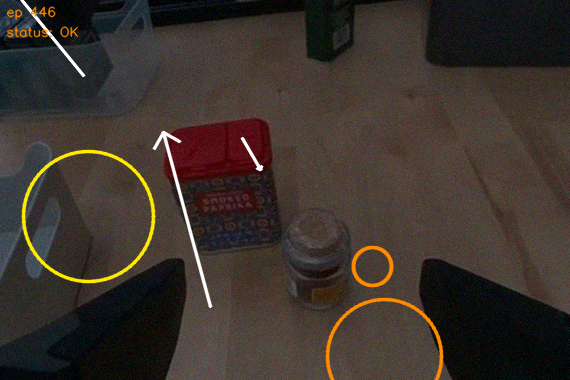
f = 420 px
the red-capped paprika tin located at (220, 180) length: 90 mm
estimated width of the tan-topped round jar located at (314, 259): 37 mm
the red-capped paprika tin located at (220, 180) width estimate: 62 mm
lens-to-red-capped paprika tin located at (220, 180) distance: 251 mm
